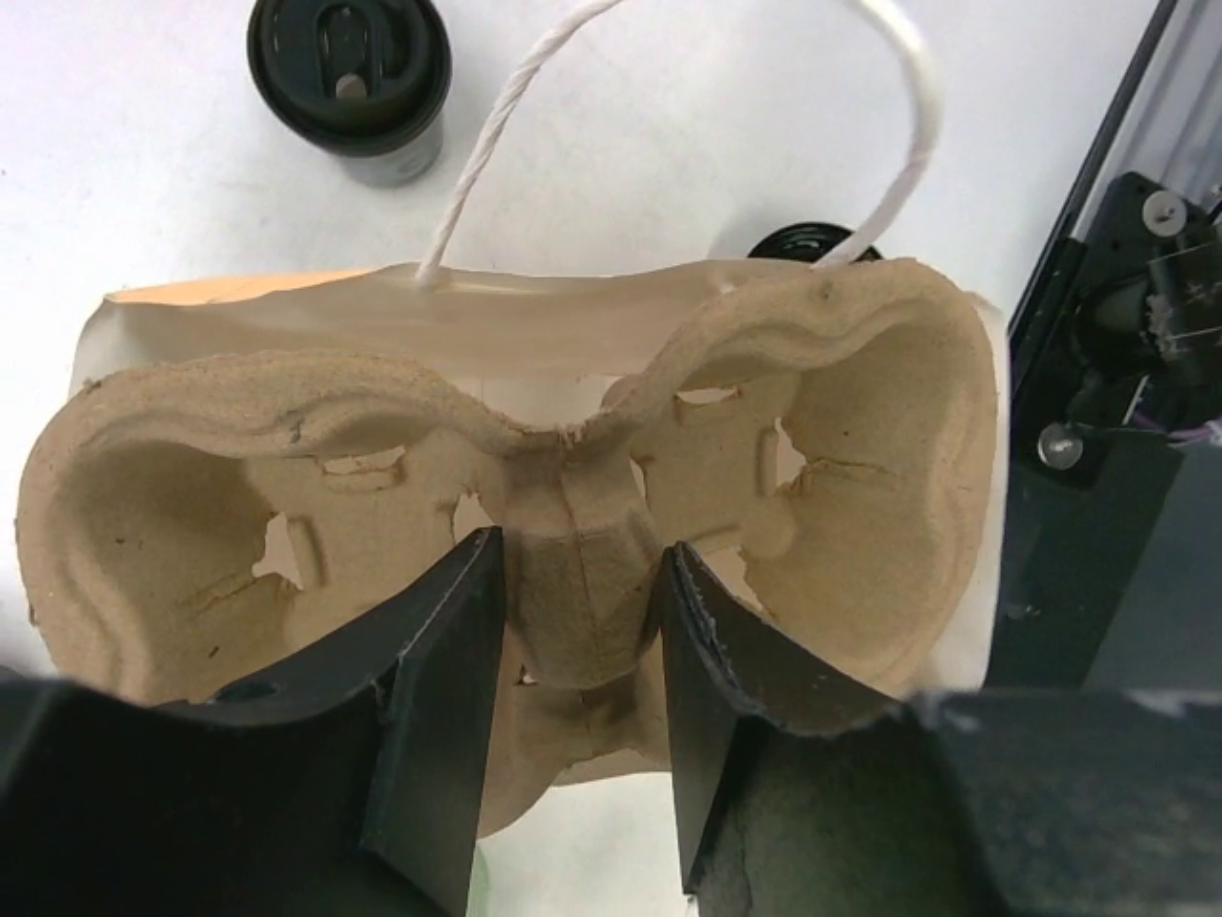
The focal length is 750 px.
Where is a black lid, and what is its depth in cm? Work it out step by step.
Location: (354, 71)
Opposite edges: (254, 77), (449, 77)
Apparent span = 449 - 254 = 195 px
Real span ≈ 8.5 cm
Distance from the camera = focal length × real span / apparent span = 750 × 8.5 / 195 = 32.7 cm
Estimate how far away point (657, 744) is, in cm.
15.4
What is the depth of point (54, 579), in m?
0.142
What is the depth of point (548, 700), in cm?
15.4
